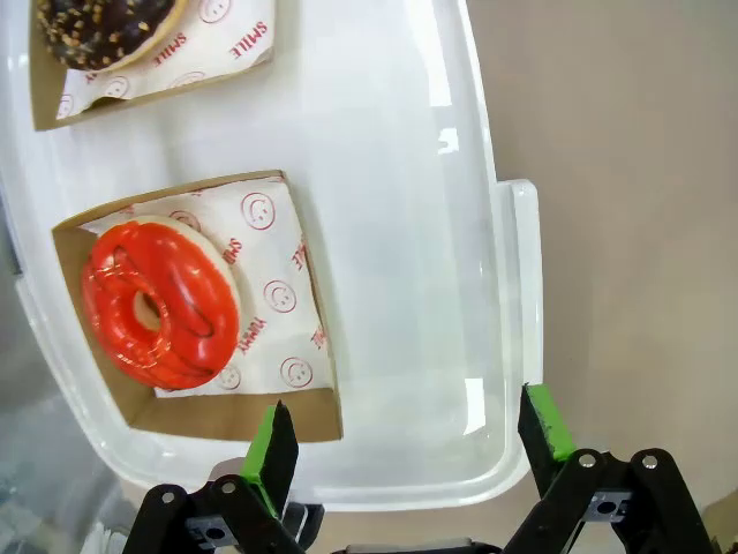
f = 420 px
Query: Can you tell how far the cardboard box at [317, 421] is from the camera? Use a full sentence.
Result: The camera's distance to the cardboard box at [317, 421] comes out to 202 millimetres.
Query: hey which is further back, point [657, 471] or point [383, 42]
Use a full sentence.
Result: Between point [657, 471] and point [383, 42], the one lying at greater depth is point [383, 42].
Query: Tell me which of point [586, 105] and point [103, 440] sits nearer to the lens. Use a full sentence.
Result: In this photo, of point [586, 105] and point [103, 440], the one closer to the camera is point [586, 105].
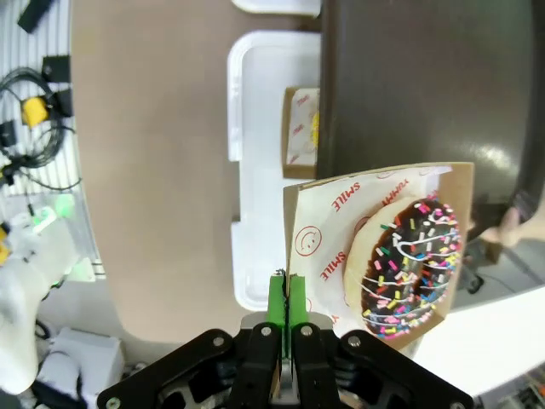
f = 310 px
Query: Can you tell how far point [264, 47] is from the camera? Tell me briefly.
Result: The camera's distance to point [264, 47] comes out to 382 millimetres.
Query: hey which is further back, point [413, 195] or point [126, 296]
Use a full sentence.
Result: Between point [413, 195] and point [126, 296], the one lying at greater depth is point [126, 296].
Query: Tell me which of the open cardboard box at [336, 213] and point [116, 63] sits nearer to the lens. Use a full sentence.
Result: In this photo, of the open cardboard box at [336, 213] and point [116, 63], the one closer to the camera is the open cardboard box at [336, 213].
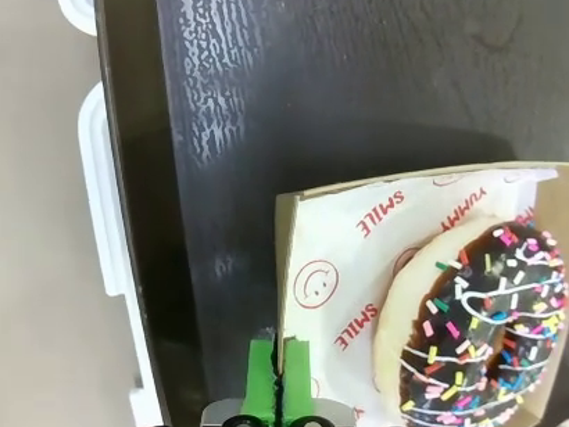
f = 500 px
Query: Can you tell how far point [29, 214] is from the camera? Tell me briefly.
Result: The camera's distance to point [29, 214] comes out to 408 millimetres.
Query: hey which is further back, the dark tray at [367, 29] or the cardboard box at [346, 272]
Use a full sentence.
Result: Between the dark tray at [367, 29] and the cardboard box at [346, 272], the one lying at greater depth is the dark tray.
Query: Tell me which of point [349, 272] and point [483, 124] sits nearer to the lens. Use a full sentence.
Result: In this photo, of point [349, 272] and point [483, 124], the one closer to the camera is point [349, 272].
